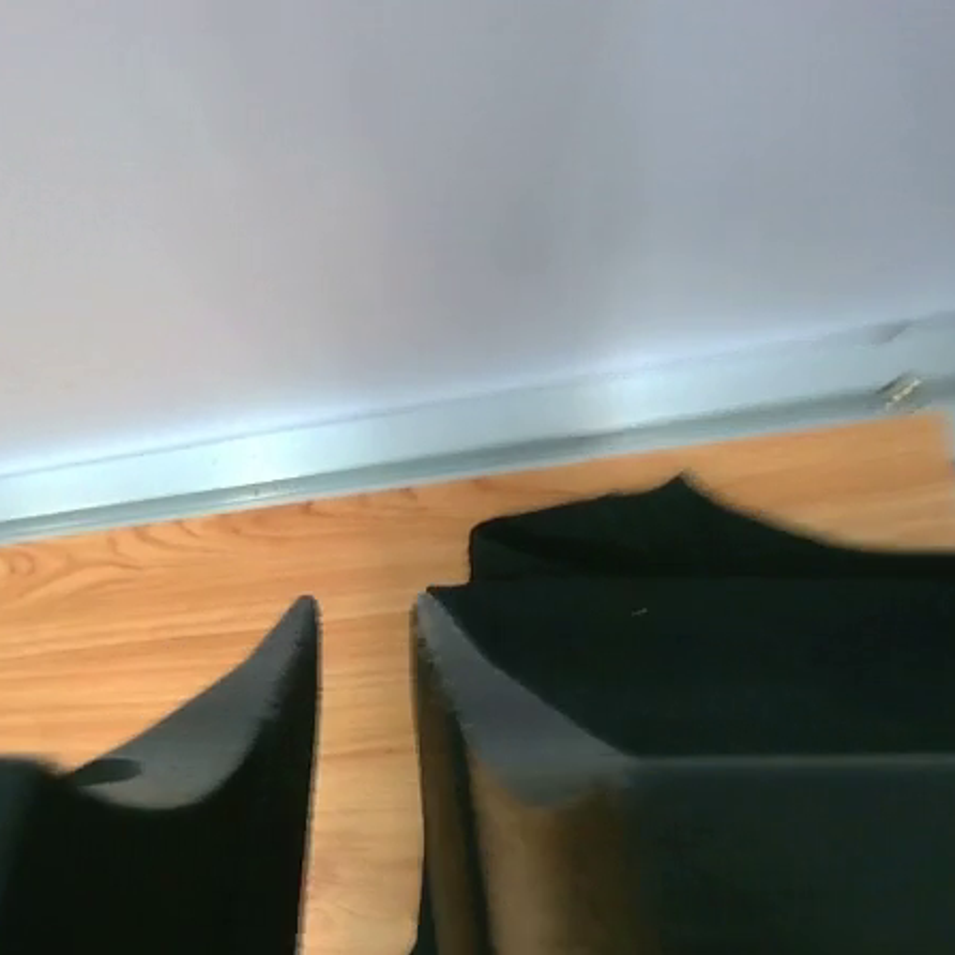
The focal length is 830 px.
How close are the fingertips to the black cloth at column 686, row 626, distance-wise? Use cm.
About 15.7 cm

